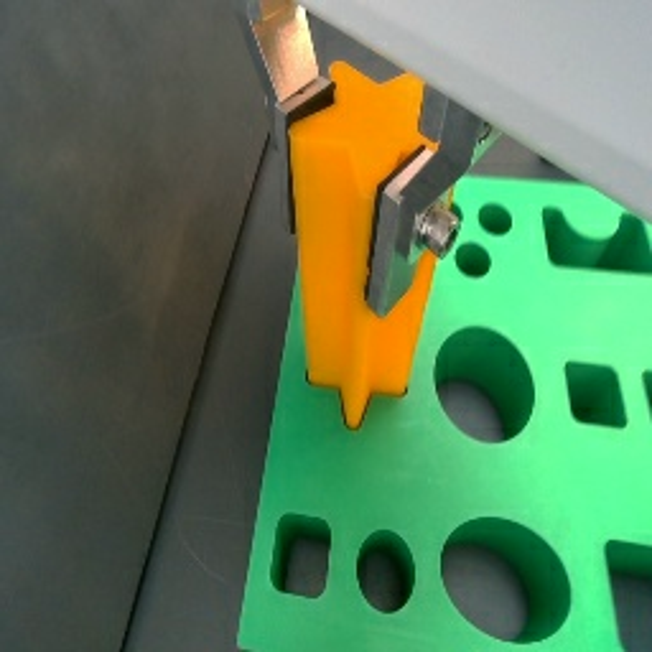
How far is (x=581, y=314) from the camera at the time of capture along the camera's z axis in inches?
8.97

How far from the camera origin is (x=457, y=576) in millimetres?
221

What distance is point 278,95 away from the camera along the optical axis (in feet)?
0.409

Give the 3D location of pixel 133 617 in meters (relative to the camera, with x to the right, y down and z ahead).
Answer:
(-0.107, 0.125, 0.228)

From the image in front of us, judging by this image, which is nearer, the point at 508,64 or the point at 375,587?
the point at 508,64

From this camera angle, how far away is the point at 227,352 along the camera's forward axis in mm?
294

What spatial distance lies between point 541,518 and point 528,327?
8.0 cm

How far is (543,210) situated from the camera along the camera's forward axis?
26.3cm

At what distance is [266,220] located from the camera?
0.342 m

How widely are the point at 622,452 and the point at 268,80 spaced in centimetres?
20.9

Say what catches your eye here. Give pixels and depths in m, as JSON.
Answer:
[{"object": "green block", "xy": [332, 487], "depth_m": 0.199}]

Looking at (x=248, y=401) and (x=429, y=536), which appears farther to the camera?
(x=248, y=401)

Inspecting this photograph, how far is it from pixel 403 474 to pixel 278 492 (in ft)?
0.206

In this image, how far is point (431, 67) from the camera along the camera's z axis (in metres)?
0.077

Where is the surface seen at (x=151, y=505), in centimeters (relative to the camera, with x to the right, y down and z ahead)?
(-10.4, 8.3, 24.8)

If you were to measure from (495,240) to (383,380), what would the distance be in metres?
0.113

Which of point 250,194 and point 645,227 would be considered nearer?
point 645,227

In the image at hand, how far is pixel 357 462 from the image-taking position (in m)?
0.204
